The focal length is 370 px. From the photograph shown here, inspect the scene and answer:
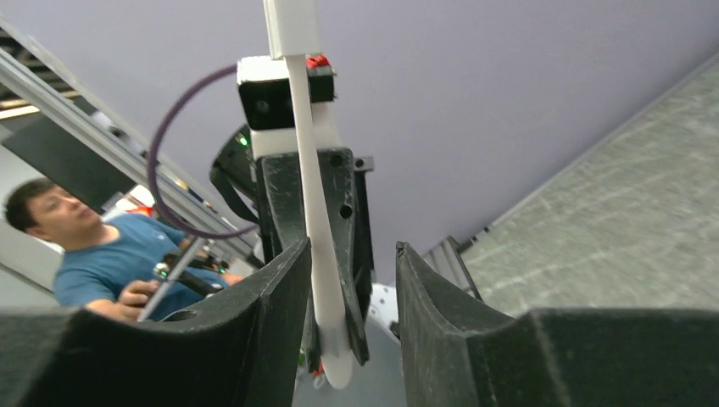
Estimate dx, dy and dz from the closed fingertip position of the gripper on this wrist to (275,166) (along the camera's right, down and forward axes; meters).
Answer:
(-0.048, -0.039, 0.069)

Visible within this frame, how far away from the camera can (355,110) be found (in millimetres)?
654

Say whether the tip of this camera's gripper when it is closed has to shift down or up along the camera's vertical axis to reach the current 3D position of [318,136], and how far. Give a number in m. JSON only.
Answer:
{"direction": "up", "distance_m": 0.060}

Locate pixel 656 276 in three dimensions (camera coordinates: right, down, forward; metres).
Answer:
(0.342, 0.088, 0.428)

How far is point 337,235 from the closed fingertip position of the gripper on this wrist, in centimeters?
5.6

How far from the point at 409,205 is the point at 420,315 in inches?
25.98

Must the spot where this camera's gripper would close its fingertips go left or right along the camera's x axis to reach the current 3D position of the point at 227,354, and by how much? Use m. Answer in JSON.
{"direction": "left", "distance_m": 0.017}

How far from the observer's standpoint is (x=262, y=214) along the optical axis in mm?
234

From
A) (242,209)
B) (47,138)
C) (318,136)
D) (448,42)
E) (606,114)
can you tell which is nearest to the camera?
(318,136)

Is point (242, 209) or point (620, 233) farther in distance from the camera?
point (620, 233)

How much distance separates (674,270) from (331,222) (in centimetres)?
43.5

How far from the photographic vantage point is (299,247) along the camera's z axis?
13.4 centimetres

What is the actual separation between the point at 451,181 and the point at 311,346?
0.592m

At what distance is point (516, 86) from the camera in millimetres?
647

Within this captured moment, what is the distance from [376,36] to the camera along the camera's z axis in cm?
60.5

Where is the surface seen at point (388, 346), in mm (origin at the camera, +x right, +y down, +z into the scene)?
(41, 264, 672)

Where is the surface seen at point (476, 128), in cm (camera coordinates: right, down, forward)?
(20.4, -13.5, 67.7)

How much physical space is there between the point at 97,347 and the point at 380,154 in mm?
664

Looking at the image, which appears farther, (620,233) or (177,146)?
(177,146)

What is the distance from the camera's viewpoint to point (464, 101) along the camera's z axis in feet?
2.148

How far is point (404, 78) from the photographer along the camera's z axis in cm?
63.4

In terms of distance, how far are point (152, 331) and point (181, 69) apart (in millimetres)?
708

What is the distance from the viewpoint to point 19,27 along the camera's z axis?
23.74 inches

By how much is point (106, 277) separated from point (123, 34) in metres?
1.112

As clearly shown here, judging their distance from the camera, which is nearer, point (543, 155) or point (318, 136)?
point (318, 136)

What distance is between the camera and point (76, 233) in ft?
4.549

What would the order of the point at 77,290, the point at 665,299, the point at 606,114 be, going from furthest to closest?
the point at 77,290
the point at 606,114
the point at 665,299
